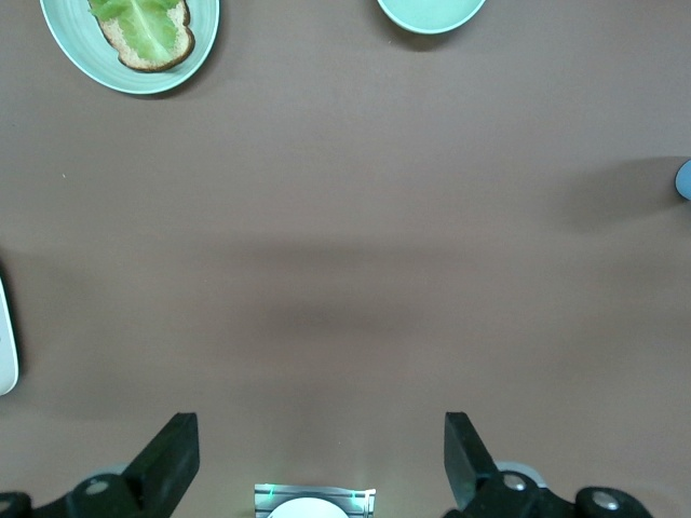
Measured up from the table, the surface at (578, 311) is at 0.0 centimetres.
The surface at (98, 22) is 1.8 centimetres above the table.
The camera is 55.2 centimetres above the table.
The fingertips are 41.0 centimetres off the table.
